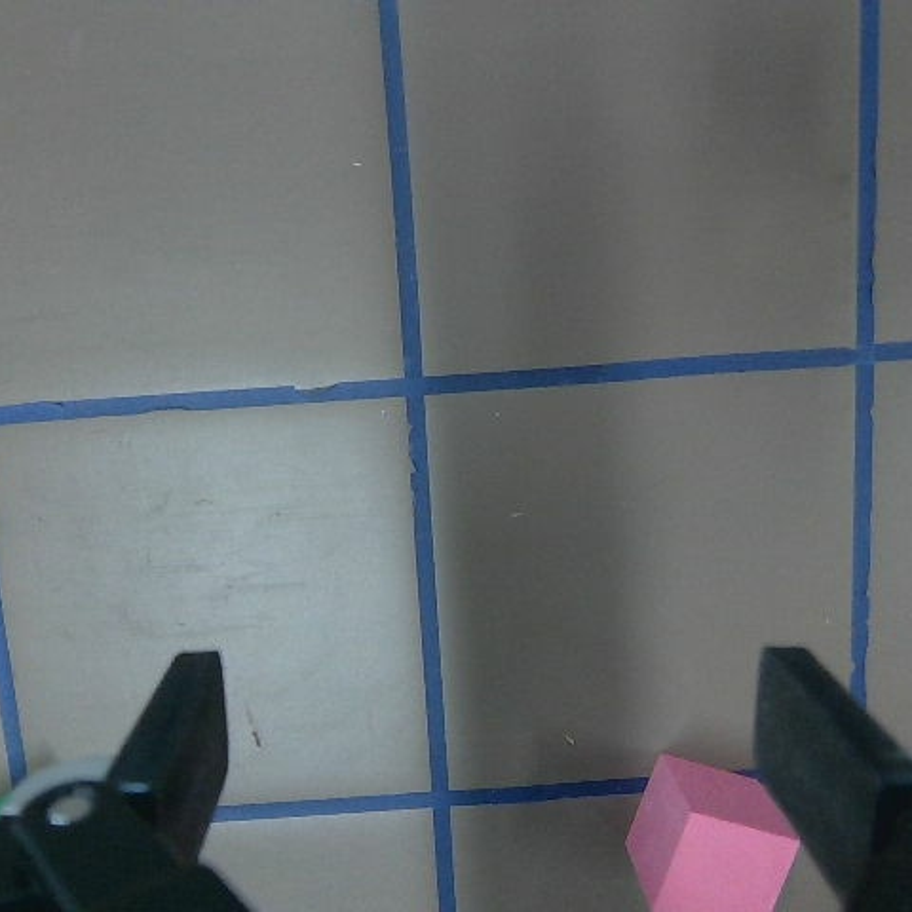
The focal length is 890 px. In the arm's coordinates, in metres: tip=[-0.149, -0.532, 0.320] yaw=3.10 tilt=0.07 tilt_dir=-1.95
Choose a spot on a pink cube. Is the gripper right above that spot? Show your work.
Pink cube: pixel (713, 836)
Where the gripper would land: (447, 443)
Gap right in the picture ~ 0.130 m
Gap up in the picture ~ -0.194 m
Picture right, in the arm's axes = (cos(yaw), sin(yaw)) = (cos(3.10), sin(3.10)) = (-0.999, 0.042)
Picture up, in the arm's axes = (-sin(yaw), cos(yaw)) = (-0.042, -0.999)
Move = gap right * picture right + gap up * picture up = 0.130 * (-0.999, 0.042) + (-0.194) * (-0.042, -0.999) = (-0.122, 0.199) m
Goal = tip + move = (-0.149, -0.532) + (-0.122, 0.199) = (-0.271, -0.333) m
Length of the move = sqrt((-0.122)**2 + 0.199**2) = 0.233 m
Lined up (within 0.02 m)? 0.233 >= 0.02, so no
